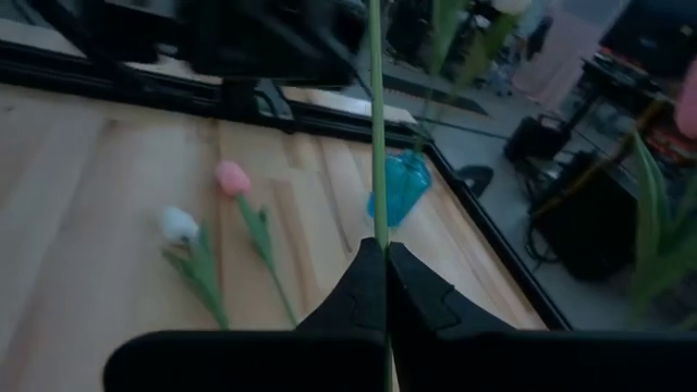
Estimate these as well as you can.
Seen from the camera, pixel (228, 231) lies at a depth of 0.377 m.
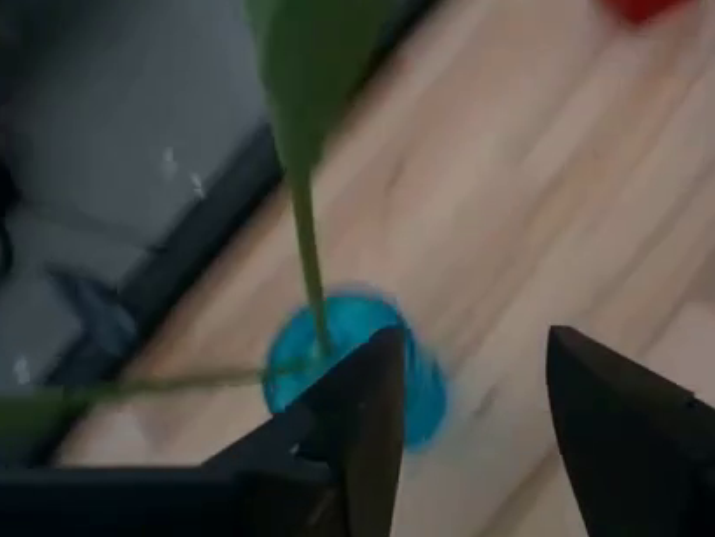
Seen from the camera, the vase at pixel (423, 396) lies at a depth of 0.261 m.
